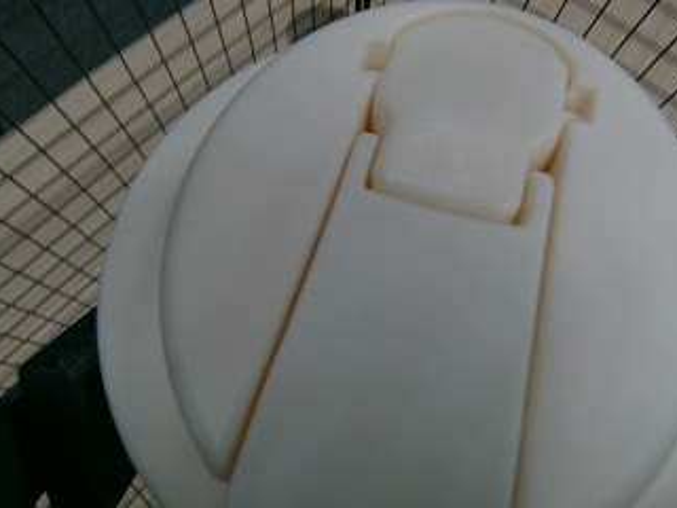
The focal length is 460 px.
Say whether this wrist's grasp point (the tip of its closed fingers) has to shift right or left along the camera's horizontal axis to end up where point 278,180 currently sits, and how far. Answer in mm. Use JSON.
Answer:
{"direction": "left", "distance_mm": 24}

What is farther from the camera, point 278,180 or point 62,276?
point 62,276

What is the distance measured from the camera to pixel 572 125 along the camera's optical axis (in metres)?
0.069

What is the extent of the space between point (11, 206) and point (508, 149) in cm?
28.9

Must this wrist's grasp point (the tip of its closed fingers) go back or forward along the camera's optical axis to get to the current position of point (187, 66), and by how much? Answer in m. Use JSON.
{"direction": "forward", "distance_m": 0.192}

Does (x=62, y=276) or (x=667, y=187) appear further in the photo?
(x=62, y=276)

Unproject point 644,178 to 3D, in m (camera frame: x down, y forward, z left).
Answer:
(-0.011, 0.064, -0.044)

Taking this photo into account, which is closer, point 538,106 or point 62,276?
point 538,106

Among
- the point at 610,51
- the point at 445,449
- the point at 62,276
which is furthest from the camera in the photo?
the point at 610,51

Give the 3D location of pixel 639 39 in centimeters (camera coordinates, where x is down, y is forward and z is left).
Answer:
(-15.2, 31.3, -21.3)

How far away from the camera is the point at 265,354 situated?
58mm

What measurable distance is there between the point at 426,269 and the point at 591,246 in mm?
23

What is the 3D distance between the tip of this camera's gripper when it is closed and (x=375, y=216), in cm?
5.2

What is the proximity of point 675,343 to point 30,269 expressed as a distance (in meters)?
0.288

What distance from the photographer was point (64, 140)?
282 millimetres

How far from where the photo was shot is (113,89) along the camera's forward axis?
0.972 ft

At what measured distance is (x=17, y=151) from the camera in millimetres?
280

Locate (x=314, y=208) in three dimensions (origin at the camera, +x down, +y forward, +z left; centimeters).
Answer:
(-0.6, 6.5, 0.3)

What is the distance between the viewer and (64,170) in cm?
26.9

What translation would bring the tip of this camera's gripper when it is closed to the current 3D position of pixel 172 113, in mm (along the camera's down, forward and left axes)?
(-95, 178, 118)

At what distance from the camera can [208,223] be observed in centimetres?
6.6

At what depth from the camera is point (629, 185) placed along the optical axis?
0.210ft

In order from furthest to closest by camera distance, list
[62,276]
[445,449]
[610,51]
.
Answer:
1. [610,51]
2. [62,276]
3. [445,449]

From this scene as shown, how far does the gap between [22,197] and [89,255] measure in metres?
0.055

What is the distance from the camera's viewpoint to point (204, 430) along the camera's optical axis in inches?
2.18

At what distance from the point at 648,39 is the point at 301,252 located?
1.202 ft

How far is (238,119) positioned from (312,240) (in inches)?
0.98
